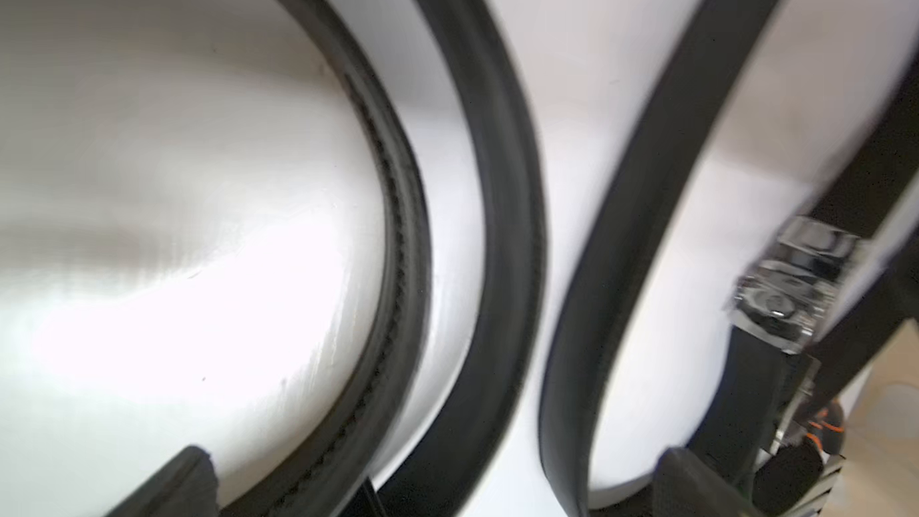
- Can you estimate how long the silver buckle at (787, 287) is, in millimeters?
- around 80mm
